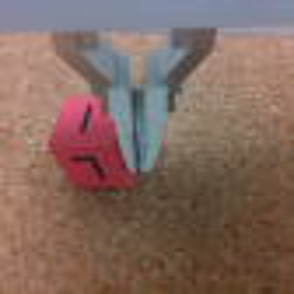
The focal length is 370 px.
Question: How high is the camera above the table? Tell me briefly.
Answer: It's 17.2 cm up.

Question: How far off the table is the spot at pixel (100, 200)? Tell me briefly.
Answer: It's 0.0 cm up.

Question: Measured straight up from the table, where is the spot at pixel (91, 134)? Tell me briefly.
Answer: Its height is 4.4 cm.

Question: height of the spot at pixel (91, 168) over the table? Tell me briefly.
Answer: Its height is 2.6 cm.

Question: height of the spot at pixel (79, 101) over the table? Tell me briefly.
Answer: It's 4.3 cm up.

